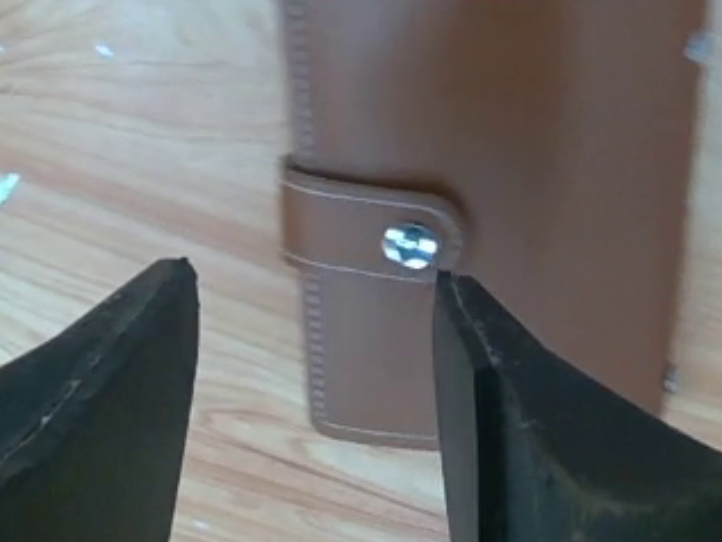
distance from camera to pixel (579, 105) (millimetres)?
approximately 190 mm
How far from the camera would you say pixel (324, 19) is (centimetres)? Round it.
approximately 19 cm
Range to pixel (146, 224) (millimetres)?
approximately 226 mm
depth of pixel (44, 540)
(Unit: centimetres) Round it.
approximately 8 cm
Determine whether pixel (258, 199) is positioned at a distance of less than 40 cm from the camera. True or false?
true
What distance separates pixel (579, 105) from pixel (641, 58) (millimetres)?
approximately 15 mm
